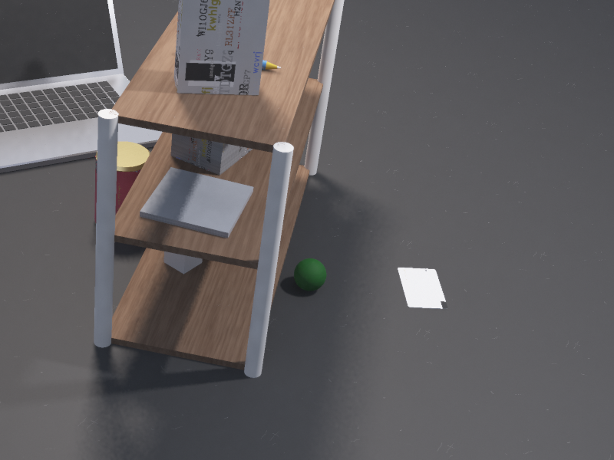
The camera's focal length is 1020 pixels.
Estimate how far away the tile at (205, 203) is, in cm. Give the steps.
Real size ≈ 10.6 cm
Endpoints: (154, 191), (241, 212)
Apparent size = √((241 − 154)² + (212 − 191)²) = 89 px
Depth = focal length × real size ÷ apparent size = 1020 × 10.6 ÷ 89 = 121.5 cm
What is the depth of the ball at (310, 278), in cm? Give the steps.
Real size ≈ 4.2 cm
Endpoints: (310, 258), (310, 290)
Apparent size = 290 − 258 = 32 px
Depth = focal length × real size ÷ apparent size = 1020 × 4.2 ÷ 32 = 133.9 cm
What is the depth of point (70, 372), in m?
1.16
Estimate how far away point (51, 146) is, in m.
1.53
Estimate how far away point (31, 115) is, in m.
1.59
